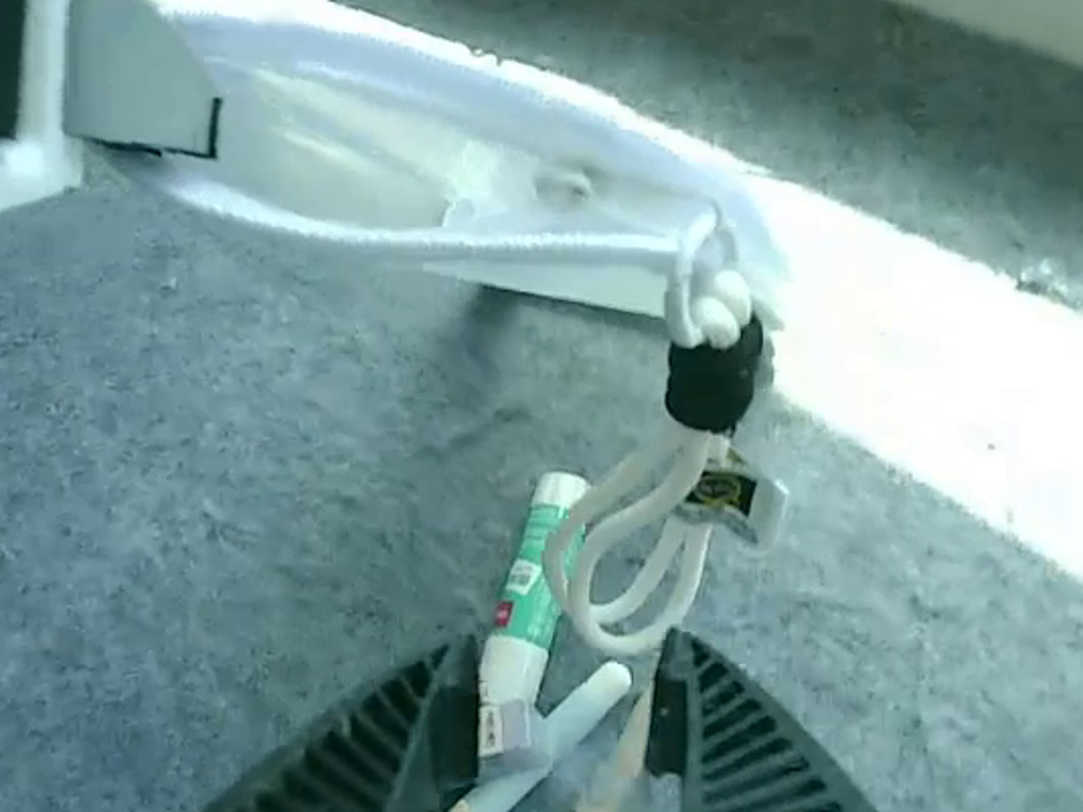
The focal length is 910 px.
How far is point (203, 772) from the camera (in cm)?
28.4
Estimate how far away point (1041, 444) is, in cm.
31.3
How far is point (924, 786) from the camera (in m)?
0.261
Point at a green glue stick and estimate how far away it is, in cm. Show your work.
Position in the image: (513, 663)
Edge pixels: (506, 772), (549, 473)
Size in the image = √((549 - 506)² + (772 - 473)²) = 302 px
True size ≈ 9.8 cm
Depth = focal length · true size / size in the image = 910 · 9.8 / 302 = 29.5 cm
